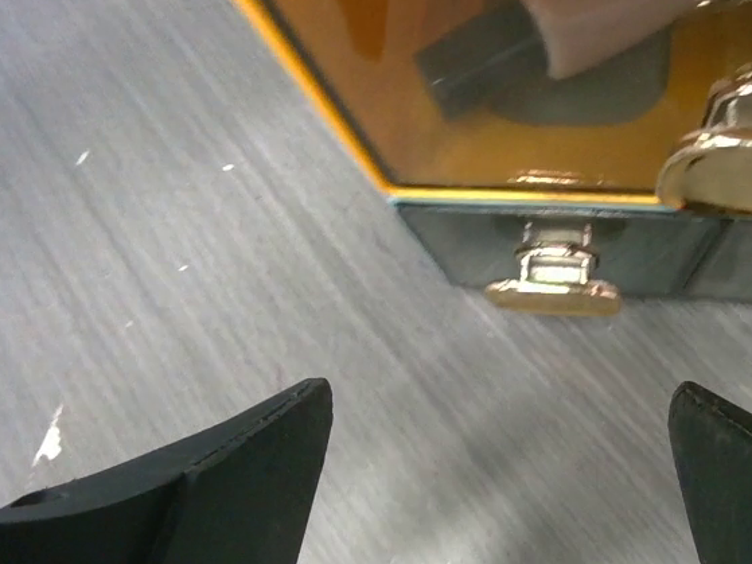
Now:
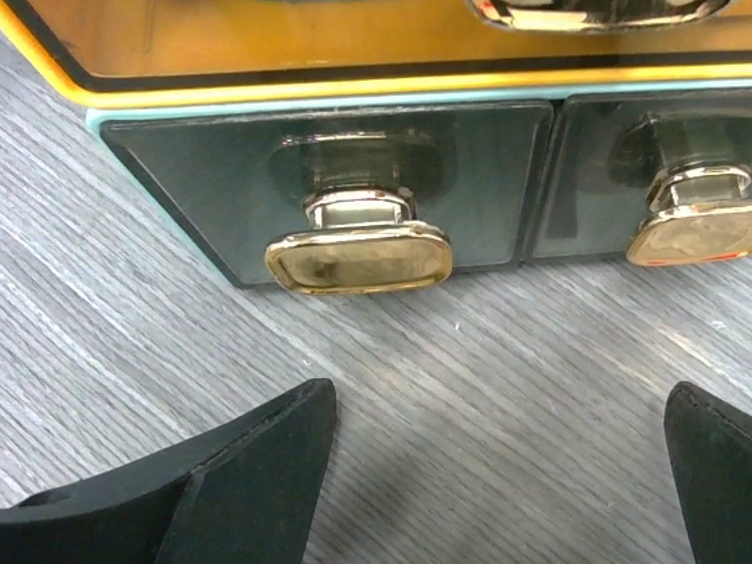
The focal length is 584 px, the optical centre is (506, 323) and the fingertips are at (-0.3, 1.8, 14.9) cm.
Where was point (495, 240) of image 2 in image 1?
[661, 281]
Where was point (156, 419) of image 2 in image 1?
[383, 356]
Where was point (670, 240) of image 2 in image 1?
out of view
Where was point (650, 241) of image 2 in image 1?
out of view
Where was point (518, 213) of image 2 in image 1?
[680, 268]
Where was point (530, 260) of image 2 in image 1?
[689, 295]
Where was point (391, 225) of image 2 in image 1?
[578, 283]
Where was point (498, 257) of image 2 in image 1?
[662, 290]
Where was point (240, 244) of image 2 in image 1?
[462, 266]
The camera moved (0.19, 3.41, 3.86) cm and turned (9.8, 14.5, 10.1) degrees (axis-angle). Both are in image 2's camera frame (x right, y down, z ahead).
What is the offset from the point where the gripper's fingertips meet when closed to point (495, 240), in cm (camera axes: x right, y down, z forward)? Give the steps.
Match in image 1: (661, 281)
Lens distortion: small
Corrected for the turn = (661, 281) rotated by (-9.8, -14.5, -10.1) degrees = (509, 368)
Disparity in y = 368 − 240 = 128 px
Pixels from centre = 368 − 323 = 45 px
Depth = (focal length × move down − pixels from centre × move ahead) / disparity = (584 × 3.41 − 45 × 3.86) / 128 = (1991.44 − 173.7) / 128 = 1817.74 / 128 = 14.2 cm
Right of the camera = (x − centre x) × depth / focal length = (495 − 506) × 14.2 / 584 = -0.3 cm
Down from the camera = (y − centre y) × depth / focal length = (240 − 323) × 14.2 / 584 = -2.0 cm
Offset = (right, down, depth) − fingertips = (-0.3, -2.0, 14.2) − (-0.3, 1.8, 14.9) = (0.0, -3.8, -0.7) cm
Between the fingers? no
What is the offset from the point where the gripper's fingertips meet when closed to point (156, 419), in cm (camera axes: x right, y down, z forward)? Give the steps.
Match in image 1: (383, 356)
Lens distortion: small
Corrected for the turn = (383, 356) rotated by (-9.8, -14.5, -10.1) degrees = (229, 504)
Disparity in y = 504 − 419 = 85 px
Pixels from centre = 504 − 323 = 181 px
Depth = (focal length × move down − pixels from centre × move ahead) / disparity = (584 × 3.41 − 181 × 3.86) / 85 = (1991.44 − 698.66) / 85 = 1292.78 / 85 = 15.2 cm
Right of the camera = (x − centre x) × depth / focal length = (156 − 506) × 15.2 / 584 = -9.1 cm
Down from the camera = (y − centre y) × depth / focal length = (419 − 323) × 15.2 / 584 = 2.5 cm
Offset = (right, down, depth) − fingertips = (-9.1, 2.5, 15.2) − (-0.3, 1.8, 14.9) = (-8.8, 0.7, 0.3) cm
Between the fingers? no
